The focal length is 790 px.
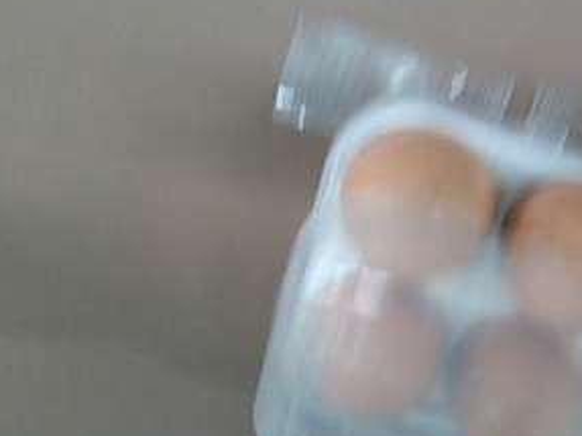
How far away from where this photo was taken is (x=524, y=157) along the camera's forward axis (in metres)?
0.222

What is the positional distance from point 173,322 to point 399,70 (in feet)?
0.386

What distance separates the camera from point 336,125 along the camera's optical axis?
0.250 meters

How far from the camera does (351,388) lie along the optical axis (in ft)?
0.753

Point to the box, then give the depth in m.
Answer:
(487,351), 0.224 m

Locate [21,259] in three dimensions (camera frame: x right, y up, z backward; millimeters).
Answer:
(-89, -15, -286)

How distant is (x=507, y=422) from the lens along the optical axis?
8.89 inches

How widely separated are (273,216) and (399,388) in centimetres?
7.3

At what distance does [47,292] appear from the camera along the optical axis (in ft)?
0.947

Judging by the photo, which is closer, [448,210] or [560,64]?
[448,210]

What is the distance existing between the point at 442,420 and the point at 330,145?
0.094m

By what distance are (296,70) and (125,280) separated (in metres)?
0.094

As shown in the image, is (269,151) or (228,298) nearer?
(269,151)

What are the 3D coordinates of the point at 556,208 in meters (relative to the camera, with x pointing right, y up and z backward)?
(0.072, 0.003, -0.206)

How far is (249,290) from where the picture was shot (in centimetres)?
27.6

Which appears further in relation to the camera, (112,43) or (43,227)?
(43,227)

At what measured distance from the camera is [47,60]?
0.259 m

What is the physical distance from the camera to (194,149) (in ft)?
0.857
